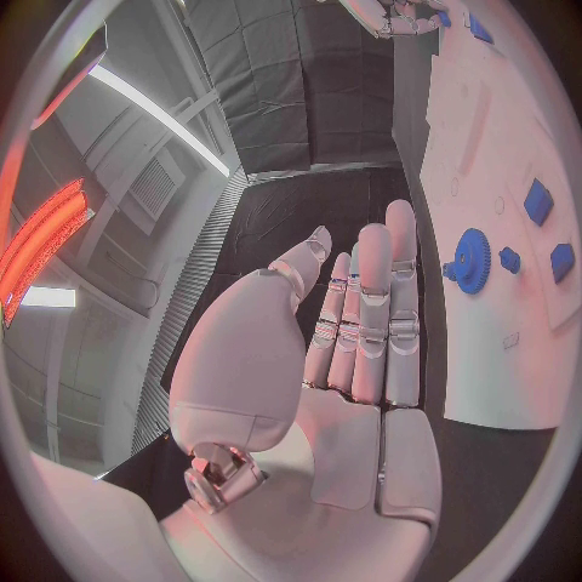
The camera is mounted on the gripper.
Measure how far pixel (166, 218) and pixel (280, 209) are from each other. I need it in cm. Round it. 141cm
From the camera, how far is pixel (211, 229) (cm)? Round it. Looks like 131cm.
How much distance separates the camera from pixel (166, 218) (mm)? About 1462mm.
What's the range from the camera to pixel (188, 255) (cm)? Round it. Approximately 128cm.
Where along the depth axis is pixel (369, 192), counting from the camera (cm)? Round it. It's roughly 90cm from the lens.
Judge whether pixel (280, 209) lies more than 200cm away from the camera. no
